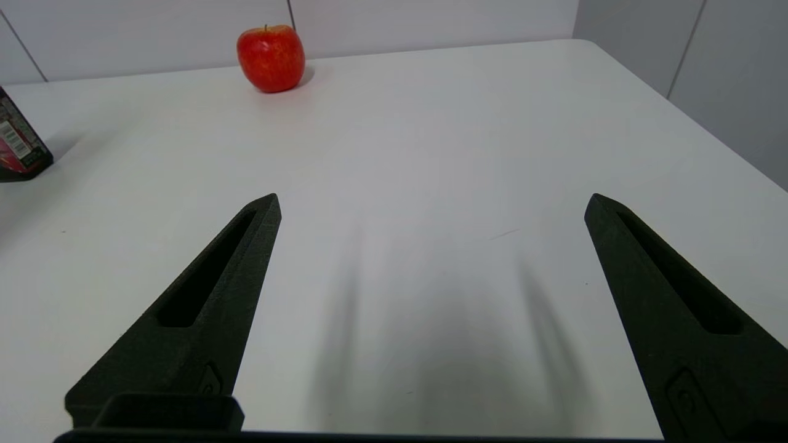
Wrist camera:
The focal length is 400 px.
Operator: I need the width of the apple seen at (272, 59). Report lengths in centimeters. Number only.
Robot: 7.5
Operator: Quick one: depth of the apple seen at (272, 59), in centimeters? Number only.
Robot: 45.1
